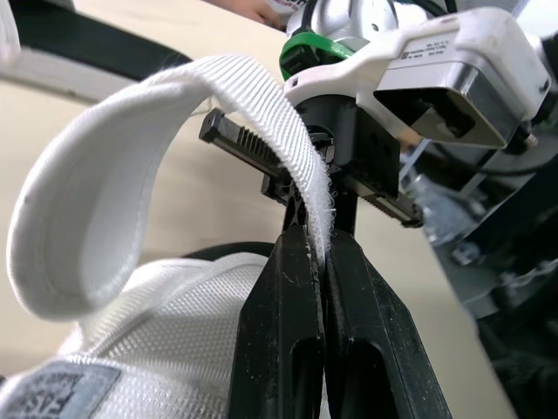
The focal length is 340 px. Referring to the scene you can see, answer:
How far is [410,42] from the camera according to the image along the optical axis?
4.69 inches

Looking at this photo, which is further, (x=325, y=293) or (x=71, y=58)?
(x=71, y=58)

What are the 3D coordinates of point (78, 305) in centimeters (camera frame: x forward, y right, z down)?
(9.1, -5.4, 2.5)

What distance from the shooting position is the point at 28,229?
0.068 metres

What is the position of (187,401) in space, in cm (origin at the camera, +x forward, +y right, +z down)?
(8.9, -2.4, 4.9)

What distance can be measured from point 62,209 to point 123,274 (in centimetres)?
3.7

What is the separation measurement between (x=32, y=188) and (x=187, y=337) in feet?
0.207

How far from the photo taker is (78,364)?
0.084 metres

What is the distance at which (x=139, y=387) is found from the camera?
88 mm

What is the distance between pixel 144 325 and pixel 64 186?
0.165ft

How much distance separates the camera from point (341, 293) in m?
0.066

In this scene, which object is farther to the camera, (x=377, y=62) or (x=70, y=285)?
(x=377, y=62)

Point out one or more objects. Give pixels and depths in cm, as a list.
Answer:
- label [52, 397]: 7.7 cm

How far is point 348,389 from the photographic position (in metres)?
0.060

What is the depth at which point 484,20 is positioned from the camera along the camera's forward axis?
99 mm

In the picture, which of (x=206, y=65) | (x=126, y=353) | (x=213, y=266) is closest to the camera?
(x=206, y=65)

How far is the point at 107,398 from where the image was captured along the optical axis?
8.3cm

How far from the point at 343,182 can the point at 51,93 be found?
0.698ft
